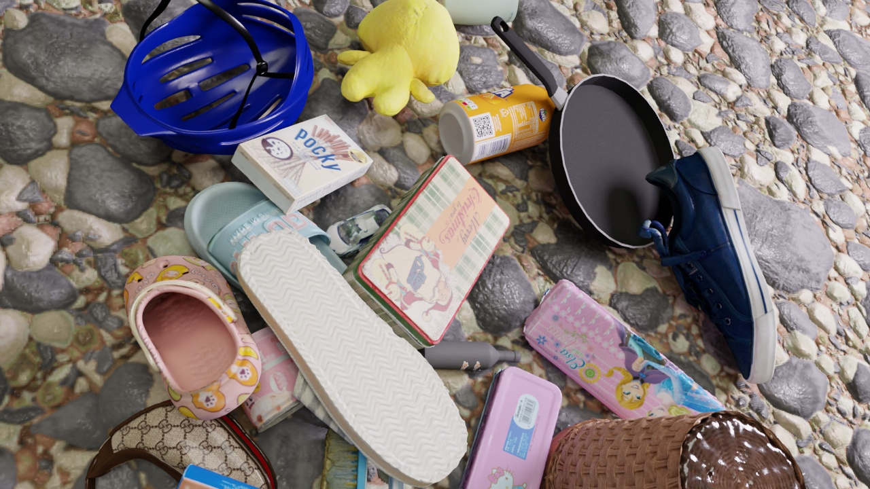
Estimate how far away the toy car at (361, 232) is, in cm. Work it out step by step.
Endpoints: (328, 238), (391, 210)
Physical span ≈ 7.6 cm
Span in pixels = √((391 − 328)² + (238 − 210)²) = 69 px
Focal length ≈ 620 px
Distance from the camera = focal length × physical span / span in pixels = 620 × 7.6 / 69 = 68.3 cm
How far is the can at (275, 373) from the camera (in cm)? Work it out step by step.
Endpoints: (265, 327), (265, 430)
Physical span ≈ 9.6 cm
Span in pixels = 430 − 327 = 103 px
Distance from the camera = focal length × physical span / span in pixels = 620 × 9.6 / 103 = 57.8 cm
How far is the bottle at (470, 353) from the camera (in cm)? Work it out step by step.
Endpoints: (421, 353), (520, 357)
Physical span ≈ 10.6 cm
Span in pixels = √((520 − 421)² + (357 − 353)²) = 99 px
Distance from the camera = focal length × physical span / span in pixels = 620 × 10.6 / 99 = 66.4 cm
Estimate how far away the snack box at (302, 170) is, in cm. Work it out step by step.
Endpoints: (232, 157), (372, 162)
Physical span ≈ 15.1 cm
Span in pixels = √((372 − 232)² + (162 − 157)²) = 140 px
Distance from the camera = focal length × physical span / span in pixels = 620 × 15.1 / 140 = 66.9 cm
